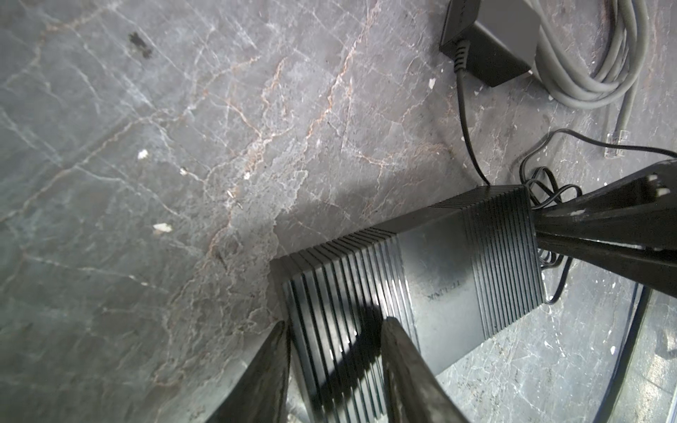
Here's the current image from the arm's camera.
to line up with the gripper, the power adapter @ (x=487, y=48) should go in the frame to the left.
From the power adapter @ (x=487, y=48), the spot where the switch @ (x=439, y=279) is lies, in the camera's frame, 3.8 centimetres left, 11.2 centimetres down and 2.6 centimetres back.
